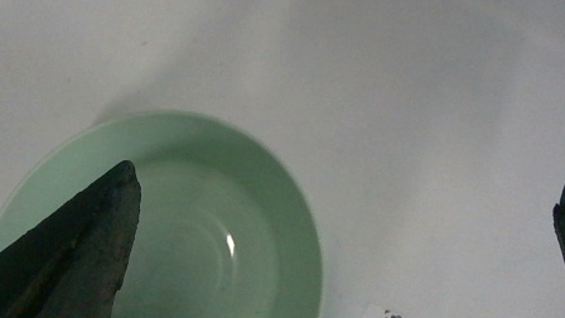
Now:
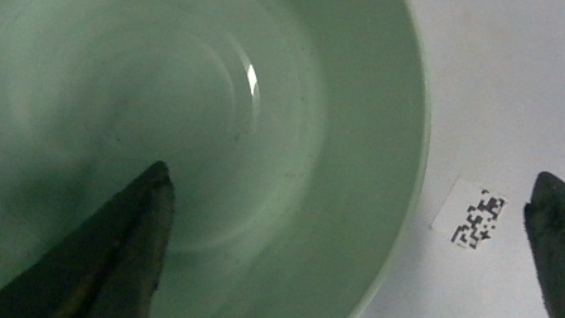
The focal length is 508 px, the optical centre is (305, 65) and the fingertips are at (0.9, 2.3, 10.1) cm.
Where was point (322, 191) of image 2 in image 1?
out of view
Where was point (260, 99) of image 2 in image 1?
[237, 261]
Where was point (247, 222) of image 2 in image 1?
out of view
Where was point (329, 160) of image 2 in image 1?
[281, 300]
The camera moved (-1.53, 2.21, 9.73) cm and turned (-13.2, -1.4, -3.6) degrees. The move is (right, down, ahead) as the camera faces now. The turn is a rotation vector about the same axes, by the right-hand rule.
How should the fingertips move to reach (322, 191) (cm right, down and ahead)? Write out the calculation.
Same point in image 1: out of view, so can't triangulate
Estimated depth ≈ 12.9 cm
Right of the camera = (x − centre x) × depth ÷ focal length = (322 − 305) × 12.9 ÷ 508 = 0.4 cm
Down from the camera = (y − centre y) × depth ÷ focal length = (191 − 65) × 12.9 ÷ 508 = 3.2 cm
From the fingertips = (right, down, depth) − fingertips = (0.4, 3.2, 12.9) − (0.9, 2.3, 10.1) = (-0.5, 0.9, 2.8) cm
If I closed now, would that point be between the fingertips? no
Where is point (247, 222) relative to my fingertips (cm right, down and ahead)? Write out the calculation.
Same point in image 1: out of view, so can't triangulate
Estimated depth ≈ 13.4 cm
Right of the camera = (x − centre x) × depth ÷ focal length = (247 − 305) × 13.4 ÷ 508 = -1.5 cm
Down from the camera = (y − centre y) × depth ÷ focal length = (222 − 65) × 13.4 ÷ 508 = 4.1 cm
From the fingertips = (right, down, depth) − fingertips = (-1.5, 4.1, 13.4) − (0.9, 2.3, 10.1) = (-2.4, 1.8, 3.3) cm
If I closed now, would that point be between the fingertips? no
